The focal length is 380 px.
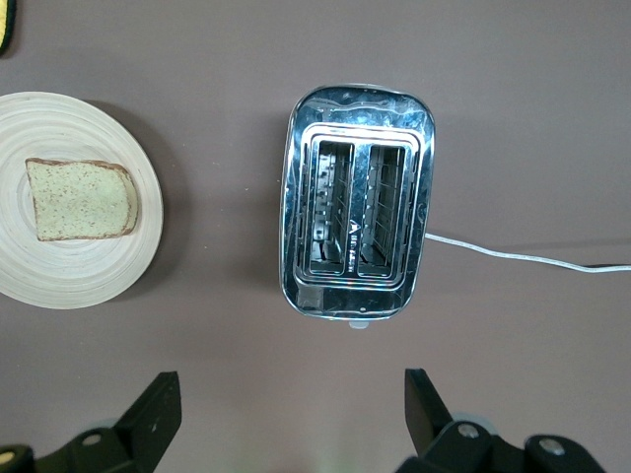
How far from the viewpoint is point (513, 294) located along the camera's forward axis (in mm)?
614

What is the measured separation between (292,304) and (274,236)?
183 millimetres

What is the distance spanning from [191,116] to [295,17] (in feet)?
0.654

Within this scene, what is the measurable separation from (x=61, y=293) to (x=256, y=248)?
292 millimetres

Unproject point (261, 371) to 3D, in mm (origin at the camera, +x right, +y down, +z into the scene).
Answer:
(-92, 221, 628)

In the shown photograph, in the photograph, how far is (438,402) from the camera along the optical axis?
4.75 inches

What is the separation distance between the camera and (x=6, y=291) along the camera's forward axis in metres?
0.548

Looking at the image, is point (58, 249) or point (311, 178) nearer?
point (311, 178)

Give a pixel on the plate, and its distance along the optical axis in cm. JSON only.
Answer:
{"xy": [79, 271], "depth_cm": 56.1}

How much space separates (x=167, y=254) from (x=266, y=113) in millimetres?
261

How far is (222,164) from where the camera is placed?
55.8cm

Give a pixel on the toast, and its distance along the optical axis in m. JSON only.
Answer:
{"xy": [79, 200], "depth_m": 0.527}

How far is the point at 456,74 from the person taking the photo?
54.2 centimetres

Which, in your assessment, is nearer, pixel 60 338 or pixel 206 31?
pixel 206 31

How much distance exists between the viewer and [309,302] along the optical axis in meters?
0.416

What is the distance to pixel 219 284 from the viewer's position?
0.595 metres

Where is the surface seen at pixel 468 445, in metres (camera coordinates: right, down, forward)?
(0.039, 0.054, 0.098)

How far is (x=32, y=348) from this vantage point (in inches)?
23.86

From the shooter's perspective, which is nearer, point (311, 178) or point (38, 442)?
point (311, 178)
